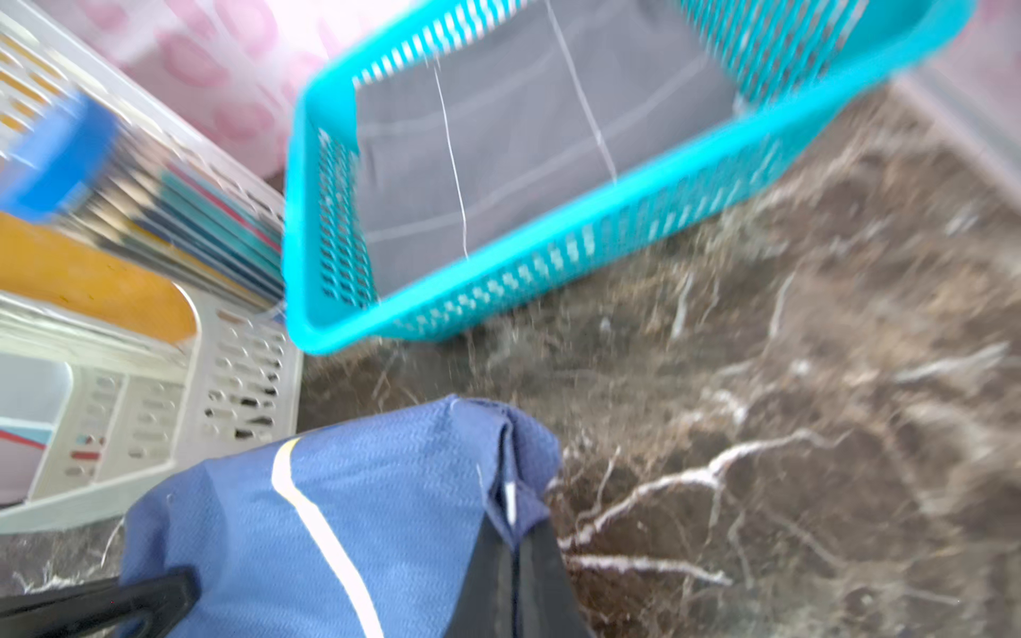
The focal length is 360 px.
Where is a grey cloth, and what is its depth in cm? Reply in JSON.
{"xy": [590, 83], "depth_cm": 21.7}
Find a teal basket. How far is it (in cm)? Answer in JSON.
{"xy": [803, 54], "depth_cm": 20.7}
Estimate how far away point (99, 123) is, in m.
0.177
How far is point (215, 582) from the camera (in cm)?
16.2
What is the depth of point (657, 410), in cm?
22.5
